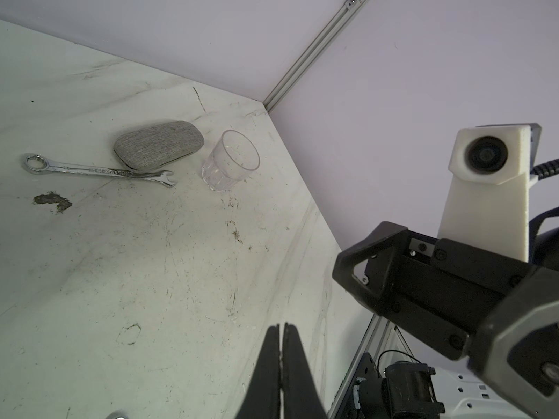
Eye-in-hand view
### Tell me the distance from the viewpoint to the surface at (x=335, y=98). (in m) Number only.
0.710

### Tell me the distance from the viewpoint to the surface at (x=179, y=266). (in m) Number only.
0.345

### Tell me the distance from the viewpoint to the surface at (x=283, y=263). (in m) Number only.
0.499

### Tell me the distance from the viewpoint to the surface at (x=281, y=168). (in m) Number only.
0.677

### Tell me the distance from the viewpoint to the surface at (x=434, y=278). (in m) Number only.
0.163

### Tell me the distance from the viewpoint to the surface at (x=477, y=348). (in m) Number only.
0.087

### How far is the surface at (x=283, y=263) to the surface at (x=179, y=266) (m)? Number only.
0.219

